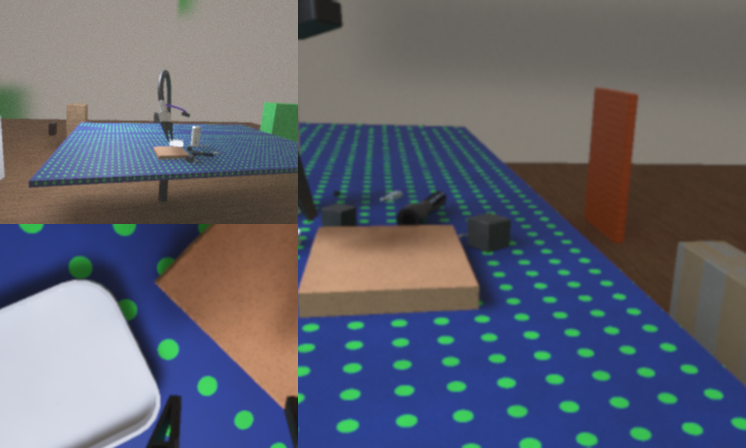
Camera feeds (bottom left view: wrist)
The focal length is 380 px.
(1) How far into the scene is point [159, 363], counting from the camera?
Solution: around 21 cm
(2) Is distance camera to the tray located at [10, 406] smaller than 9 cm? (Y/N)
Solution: N
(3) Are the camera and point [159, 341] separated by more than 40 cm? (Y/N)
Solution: N
